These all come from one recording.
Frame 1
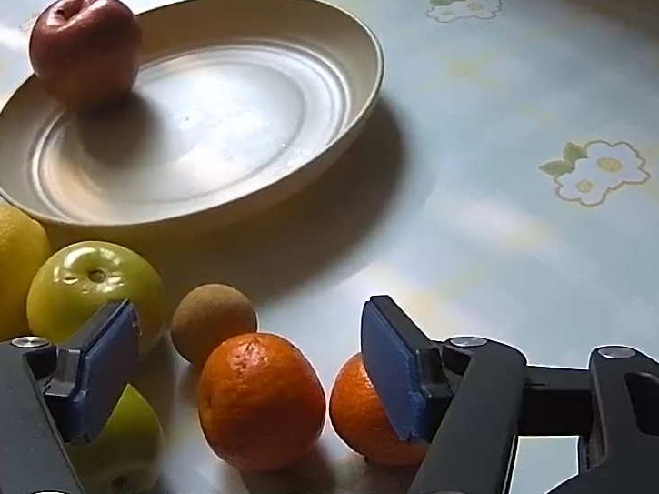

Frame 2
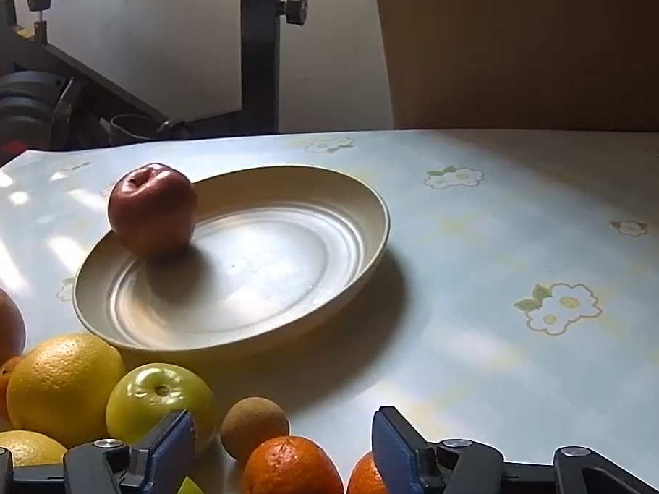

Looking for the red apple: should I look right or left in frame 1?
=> Left
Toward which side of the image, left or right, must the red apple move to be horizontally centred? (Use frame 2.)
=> Right
